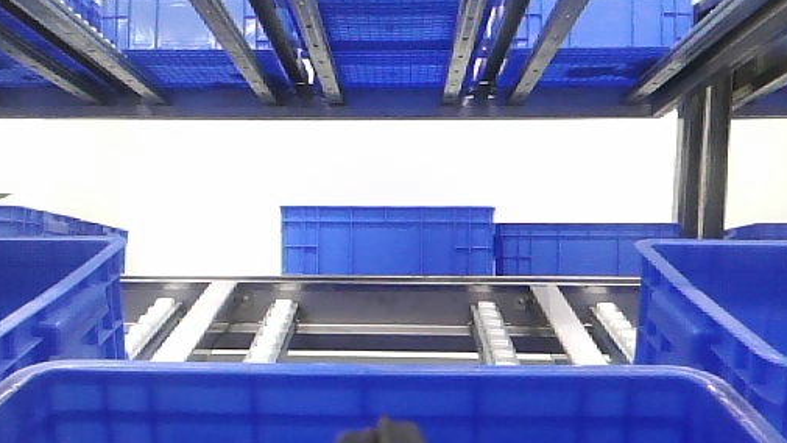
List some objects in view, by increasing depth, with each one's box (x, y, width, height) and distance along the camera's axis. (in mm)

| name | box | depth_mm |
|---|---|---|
| metal shelving rack | [125, 278, 514, 87] | 1097 |
| blue plastic bin | [282, 206, 212, 70] | 1333 |
| blue plastic bin | [496, 223, 183, 53] | 1519 |

